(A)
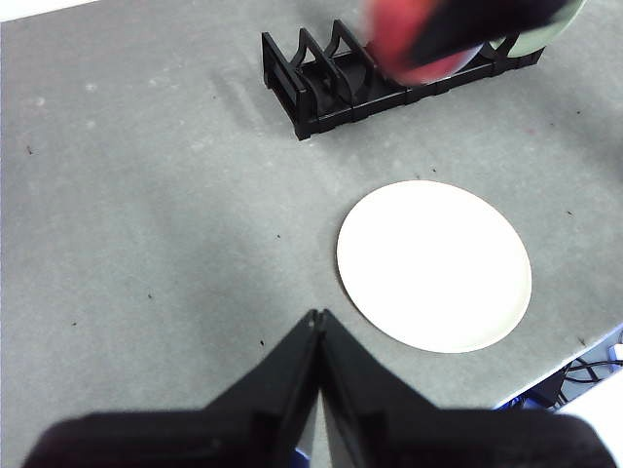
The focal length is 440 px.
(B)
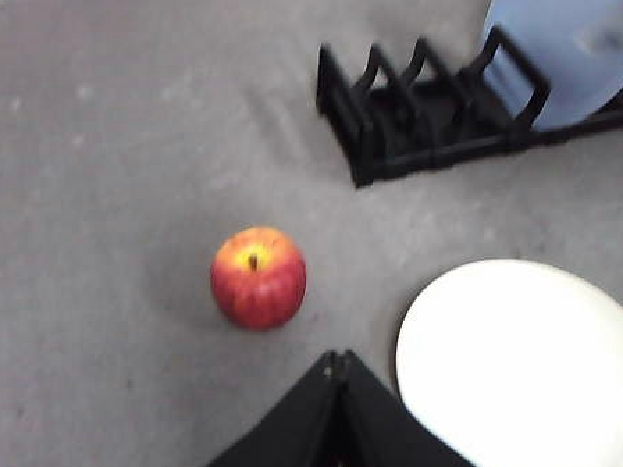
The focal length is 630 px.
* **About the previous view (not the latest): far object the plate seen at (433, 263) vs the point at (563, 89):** The point at (563, 89).
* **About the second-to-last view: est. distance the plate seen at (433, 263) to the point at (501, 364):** 0.118 m.
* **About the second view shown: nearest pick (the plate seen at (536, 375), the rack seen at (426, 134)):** The plate.
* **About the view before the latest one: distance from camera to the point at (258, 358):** 0.422 m.
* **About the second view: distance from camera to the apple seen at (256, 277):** 0.451 m.
